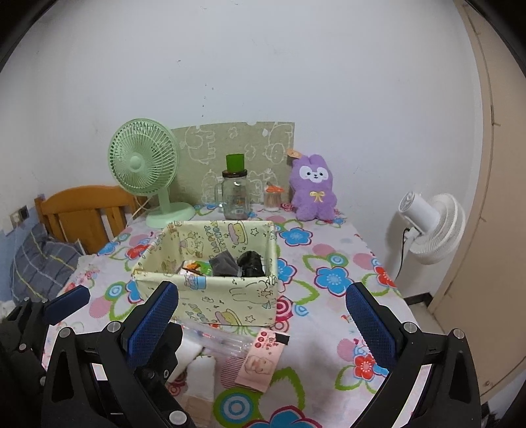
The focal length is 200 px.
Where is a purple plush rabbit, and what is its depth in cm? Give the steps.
Pixel: (312, 188)
Edges: (290, 190), (332, 186)
Apparent size = sqrt((332 - 290)^2 + (190 - 186)^2) = 42 px
True size ≈ 12.9 cm
Distance from the camera = focal length * true size / apparent size = 200 * 12.9 / 42 = 61.4 cm
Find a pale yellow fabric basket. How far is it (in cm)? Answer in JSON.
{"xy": [230, 296], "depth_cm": 23.6}
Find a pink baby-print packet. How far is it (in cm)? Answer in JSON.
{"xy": [263, 359], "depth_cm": 21.1}
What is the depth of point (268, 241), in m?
0.32
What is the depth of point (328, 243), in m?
0.47
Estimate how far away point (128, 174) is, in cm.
43.3
